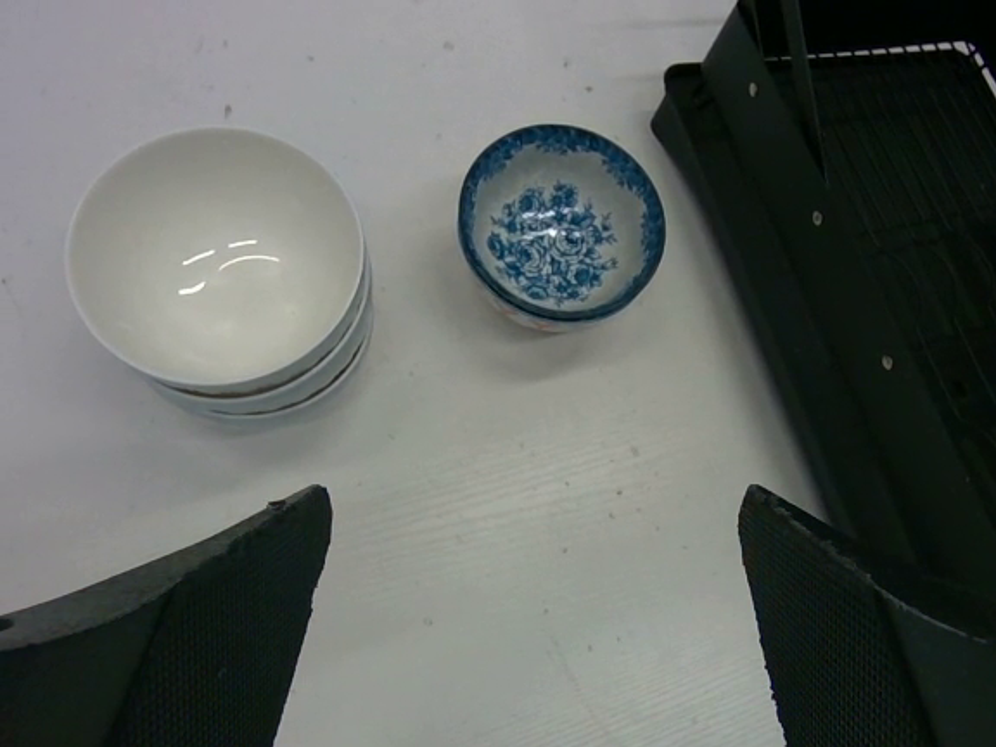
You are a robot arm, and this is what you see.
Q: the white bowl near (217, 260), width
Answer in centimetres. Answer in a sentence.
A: The real width of the white bowl near (217, 260) is roughly 11.4 cm.
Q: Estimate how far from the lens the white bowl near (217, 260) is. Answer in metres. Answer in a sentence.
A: From where the picture was taken, the white bowl near (217, 260) is about 0.289 m away.
